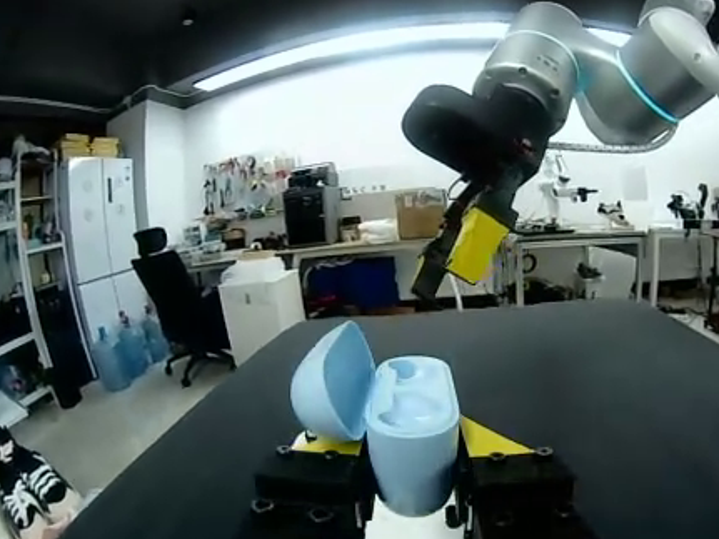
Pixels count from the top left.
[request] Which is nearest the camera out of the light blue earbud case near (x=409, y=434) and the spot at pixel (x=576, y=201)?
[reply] Pretty sure it's the light blue earbud case near (x=409, y=434).
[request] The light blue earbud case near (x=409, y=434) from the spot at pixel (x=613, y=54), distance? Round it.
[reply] Roughly 39 centimetres.
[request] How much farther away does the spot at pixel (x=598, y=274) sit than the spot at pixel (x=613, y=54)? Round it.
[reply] by 220 centimetres
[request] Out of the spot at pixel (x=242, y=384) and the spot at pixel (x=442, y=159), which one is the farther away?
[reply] I'd go with the spot at pixel (x=242, y=384).
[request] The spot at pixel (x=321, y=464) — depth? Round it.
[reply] It's 8 centimetres away.
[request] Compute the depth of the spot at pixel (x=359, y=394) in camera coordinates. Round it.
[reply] The depth is 10 centimetres.
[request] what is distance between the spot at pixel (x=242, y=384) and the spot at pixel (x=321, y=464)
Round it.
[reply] My estimate is 40 centimetres.
